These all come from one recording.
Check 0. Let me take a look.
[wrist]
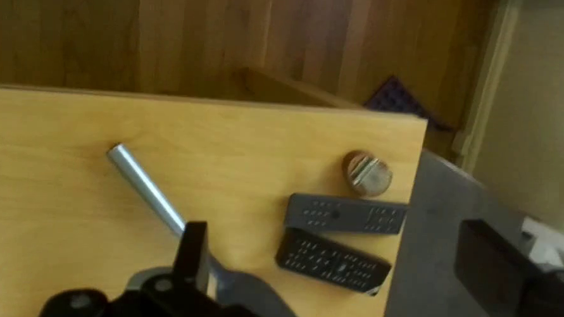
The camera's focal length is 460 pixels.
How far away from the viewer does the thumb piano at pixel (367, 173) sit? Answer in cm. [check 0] roughly 56.0 cm
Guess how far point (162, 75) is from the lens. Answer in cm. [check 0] roughly 125.6 cm
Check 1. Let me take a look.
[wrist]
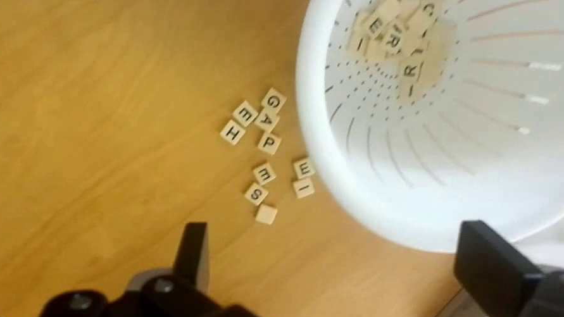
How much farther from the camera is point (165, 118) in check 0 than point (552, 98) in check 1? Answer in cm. 8.7 cm
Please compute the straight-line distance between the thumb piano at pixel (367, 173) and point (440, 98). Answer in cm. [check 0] roughly 106.1 cm
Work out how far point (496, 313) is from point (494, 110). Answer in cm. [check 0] roughly 141.1 cm
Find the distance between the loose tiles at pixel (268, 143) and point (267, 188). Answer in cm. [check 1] roughly 4.9 cm
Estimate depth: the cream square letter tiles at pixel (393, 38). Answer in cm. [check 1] roughly 44.3 cm
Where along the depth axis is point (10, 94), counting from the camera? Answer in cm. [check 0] roughly 45.7 cm
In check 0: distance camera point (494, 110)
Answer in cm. roughly 142.1 cm
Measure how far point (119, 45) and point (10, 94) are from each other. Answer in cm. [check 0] roughly 79.5 cm
